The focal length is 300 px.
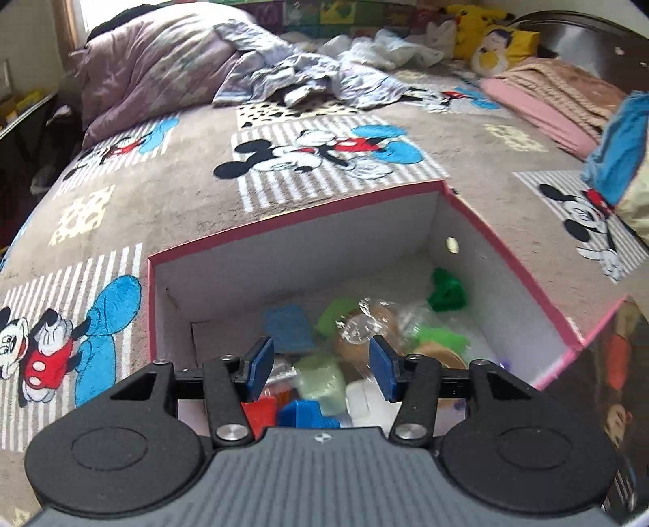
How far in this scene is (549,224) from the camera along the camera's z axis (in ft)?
1.282

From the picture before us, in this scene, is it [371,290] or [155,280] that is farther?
[371,290]

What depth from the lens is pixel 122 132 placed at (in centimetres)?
69.5

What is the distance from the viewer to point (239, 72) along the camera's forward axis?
73.7 cm

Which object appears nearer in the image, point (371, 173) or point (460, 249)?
point (460, 249)

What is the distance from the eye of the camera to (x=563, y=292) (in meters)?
0.306

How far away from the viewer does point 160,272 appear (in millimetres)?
226

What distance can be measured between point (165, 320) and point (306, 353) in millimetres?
122

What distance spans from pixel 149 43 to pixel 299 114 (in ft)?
2.012

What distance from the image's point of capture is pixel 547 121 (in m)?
0.633

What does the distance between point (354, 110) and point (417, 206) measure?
490 millimetres

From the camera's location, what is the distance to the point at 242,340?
0.919 feet

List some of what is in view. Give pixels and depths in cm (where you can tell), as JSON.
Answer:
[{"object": "crinkled clear bag", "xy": [365, 324]}, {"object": "open box", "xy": [285, 219], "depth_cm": 24.0}, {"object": "Mickey Mouse blanket", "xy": [316, 154], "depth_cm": 50.6}, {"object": "blue packet", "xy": [288, 324], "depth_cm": 27.1}]

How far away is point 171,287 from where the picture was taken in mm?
242

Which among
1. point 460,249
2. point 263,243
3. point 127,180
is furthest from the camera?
point 127,180

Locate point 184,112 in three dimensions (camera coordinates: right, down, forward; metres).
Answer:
(-0.396, -0.456, 0.728)

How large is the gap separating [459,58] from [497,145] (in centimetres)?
103.3

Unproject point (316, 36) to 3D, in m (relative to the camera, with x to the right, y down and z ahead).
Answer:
(-0.026, -1.144, 1.164)
